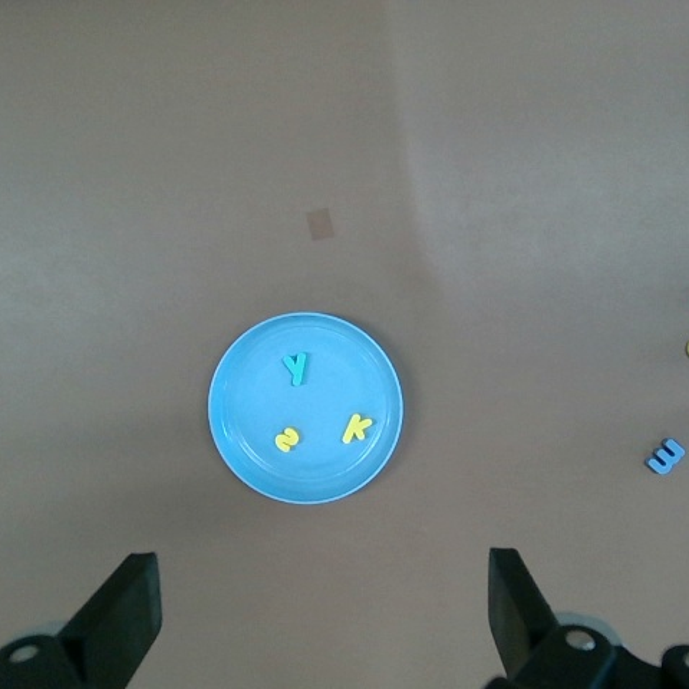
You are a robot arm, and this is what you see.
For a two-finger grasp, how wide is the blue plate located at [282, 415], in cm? 19.8cm wide.
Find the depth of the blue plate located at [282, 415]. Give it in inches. Maybe 23.1in.
